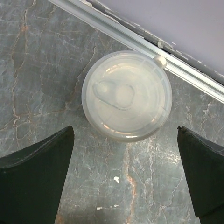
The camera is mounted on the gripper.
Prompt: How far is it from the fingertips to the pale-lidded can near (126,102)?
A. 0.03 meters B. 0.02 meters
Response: A.

